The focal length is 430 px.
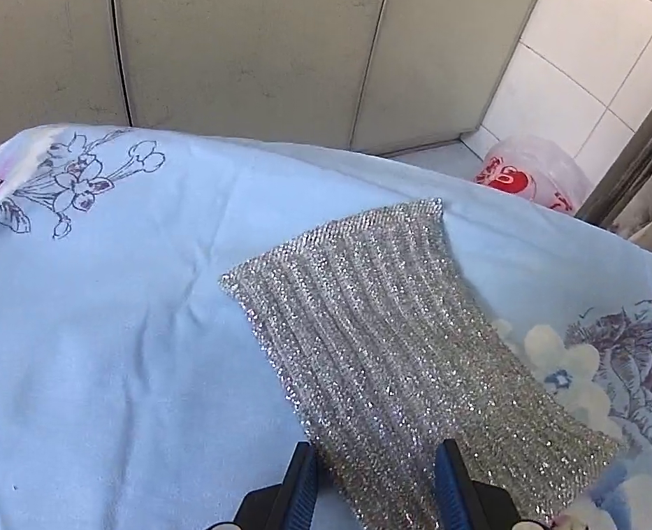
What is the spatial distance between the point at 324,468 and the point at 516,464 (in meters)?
0.06

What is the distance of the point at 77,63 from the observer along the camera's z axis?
0.44 meters

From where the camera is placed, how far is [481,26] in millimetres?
724

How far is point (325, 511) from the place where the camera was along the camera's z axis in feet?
0.37

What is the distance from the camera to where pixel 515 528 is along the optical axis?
0.217 ft

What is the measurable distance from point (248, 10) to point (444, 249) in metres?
0.52

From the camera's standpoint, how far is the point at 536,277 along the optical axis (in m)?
0.17

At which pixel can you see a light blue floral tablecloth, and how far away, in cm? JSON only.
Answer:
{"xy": [68, 361], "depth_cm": 13.1}

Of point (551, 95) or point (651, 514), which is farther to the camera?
point (551, 95)

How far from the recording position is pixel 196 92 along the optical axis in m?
0.58

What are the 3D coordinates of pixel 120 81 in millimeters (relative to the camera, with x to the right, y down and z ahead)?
(-277, -255, 495)

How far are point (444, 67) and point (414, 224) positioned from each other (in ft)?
2.47

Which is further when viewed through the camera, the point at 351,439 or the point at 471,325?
the point at 471,325

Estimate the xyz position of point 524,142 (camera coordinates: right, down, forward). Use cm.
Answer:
(39.9, -27.1, 80.8)

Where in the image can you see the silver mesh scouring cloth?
(404, 389)

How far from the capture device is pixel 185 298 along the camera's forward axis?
151 mm

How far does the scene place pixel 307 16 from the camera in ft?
1.85

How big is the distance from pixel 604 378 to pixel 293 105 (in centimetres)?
65.2
